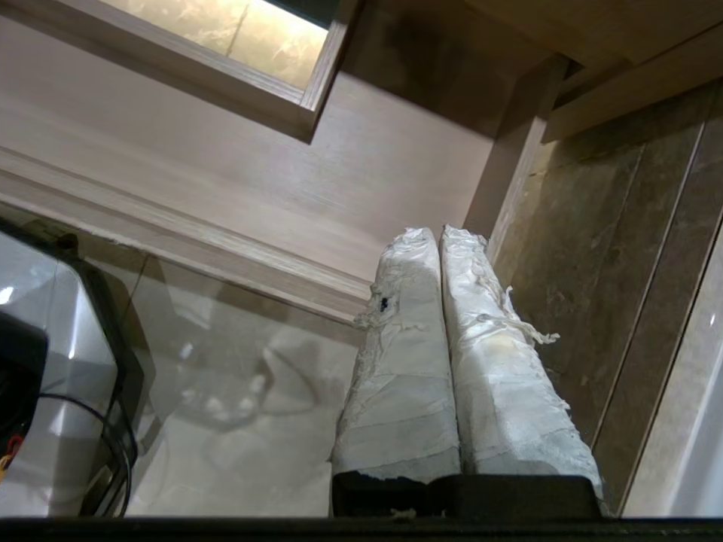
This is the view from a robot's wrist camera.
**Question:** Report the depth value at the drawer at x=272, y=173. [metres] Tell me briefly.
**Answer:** The drawer at x=272, y=173 sits about 0.642 meters away.

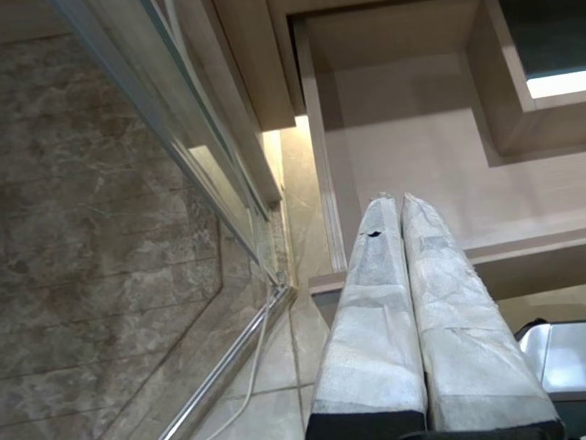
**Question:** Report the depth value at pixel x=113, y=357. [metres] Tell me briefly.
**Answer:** Pixel x=113, y=357 sits about 0.831 meters away.

